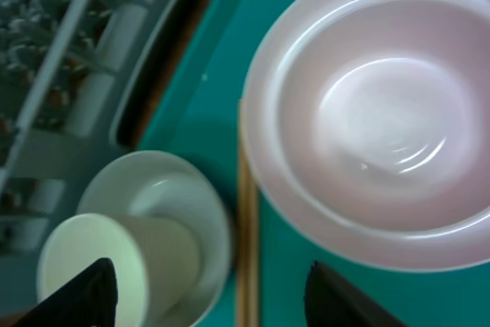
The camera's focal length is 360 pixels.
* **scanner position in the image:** Scanner not found
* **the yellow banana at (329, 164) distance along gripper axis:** Not found
